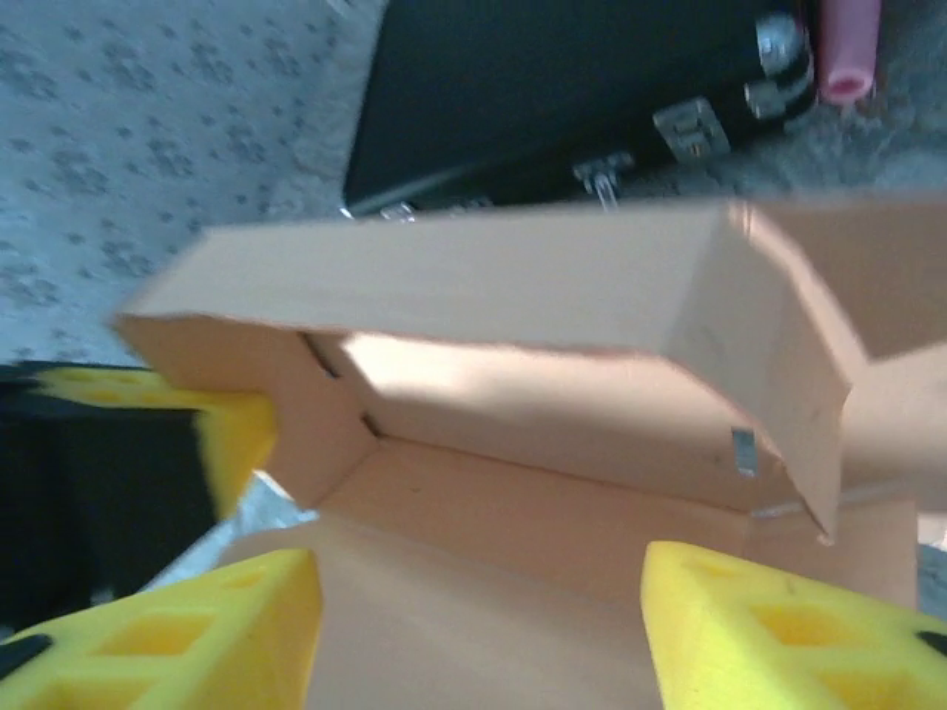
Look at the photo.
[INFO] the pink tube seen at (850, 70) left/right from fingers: Right 170 mm
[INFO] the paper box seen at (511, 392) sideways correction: Right 10 mm
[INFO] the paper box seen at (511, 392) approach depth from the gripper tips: 78 mm
